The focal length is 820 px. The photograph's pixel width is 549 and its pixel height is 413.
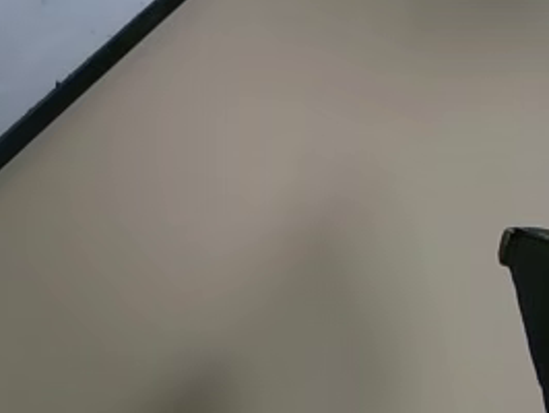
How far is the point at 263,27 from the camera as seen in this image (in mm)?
179

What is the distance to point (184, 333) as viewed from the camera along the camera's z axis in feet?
0.46

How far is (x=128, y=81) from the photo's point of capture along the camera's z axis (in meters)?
0.16

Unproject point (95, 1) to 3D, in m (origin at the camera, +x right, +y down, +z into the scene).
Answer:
(-0.032, -0.037, 0.144)

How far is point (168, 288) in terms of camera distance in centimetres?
14.2

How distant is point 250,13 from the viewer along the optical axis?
18.0 centimetres

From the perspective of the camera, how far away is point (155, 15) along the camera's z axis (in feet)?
0.50

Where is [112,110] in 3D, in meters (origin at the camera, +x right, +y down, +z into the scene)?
(-0.032, -0.019, 0.157)

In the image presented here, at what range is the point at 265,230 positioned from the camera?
0.15m

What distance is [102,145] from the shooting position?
0.15 m

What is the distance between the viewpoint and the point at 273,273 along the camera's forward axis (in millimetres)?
149
